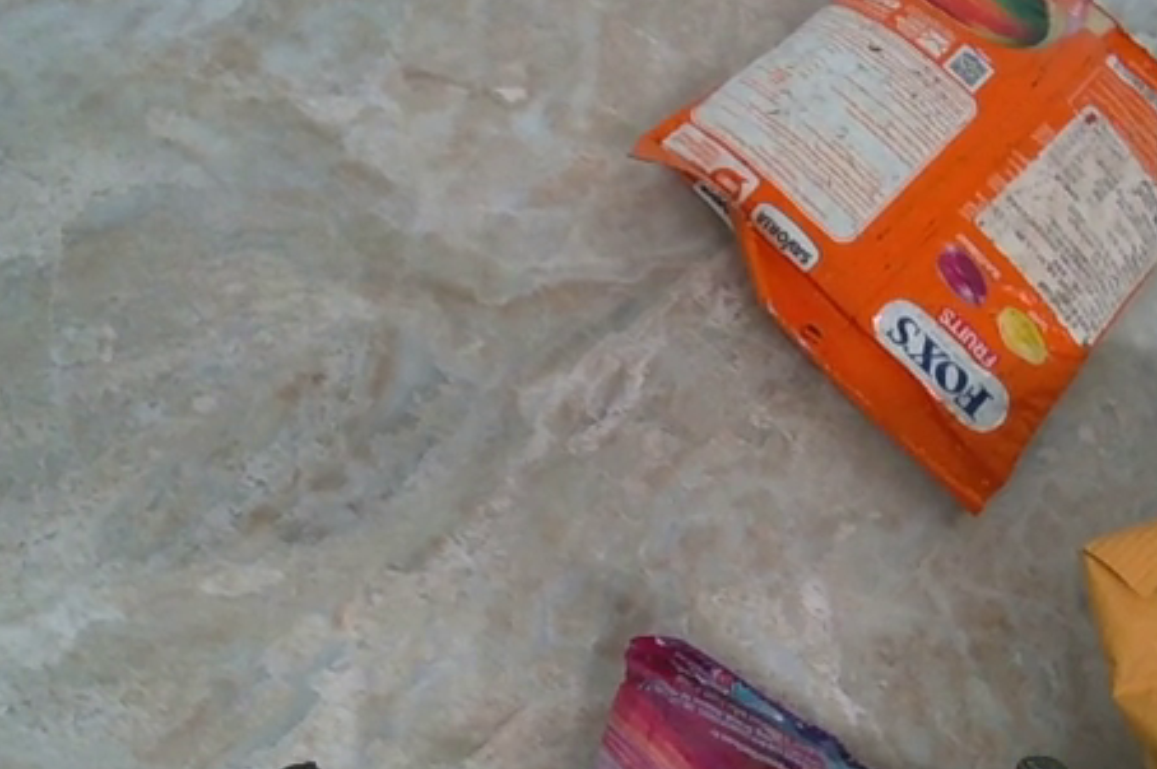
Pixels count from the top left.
Operator: To slide the orange-white packet at (951, 174) away from the centre of the photo, which side of it should you push on, right or left?
Robot: left
Operator: With x increasing toward the image's left edge, which of the purple packet at (702, 765) or the orange-white packet at (951, 174) has the larger x?
Robot: the purple packet
Operator: Which of the purple packet at (702, 765) or the orange-white packet at (951, 174) would a wiper moving upward from the image's bottom border reach sooner?
Robot: the purple packet
Operator: If the image is read out row by row starting from the top, is the purple packet at (702, 765) reached before the orange-white packet at (951, 174)?
Robot: no
